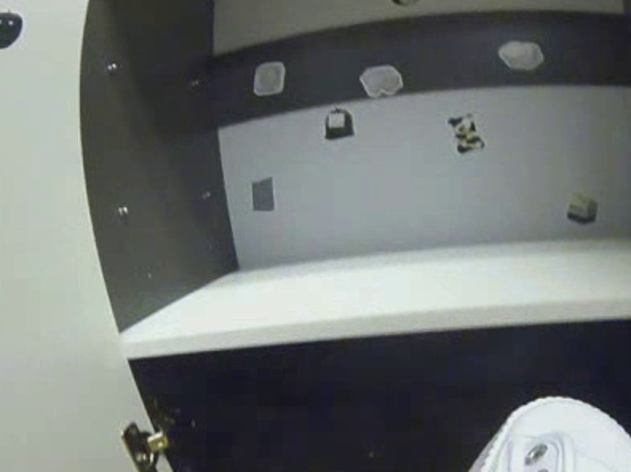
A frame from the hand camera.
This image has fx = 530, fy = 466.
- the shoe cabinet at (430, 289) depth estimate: 0.359 m
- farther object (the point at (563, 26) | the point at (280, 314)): the point at (563, 26)
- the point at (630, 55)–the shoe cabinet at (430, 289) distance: 0.414 m
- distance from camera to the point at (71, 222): 0.353 m
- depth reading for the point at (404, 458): 0.438 m
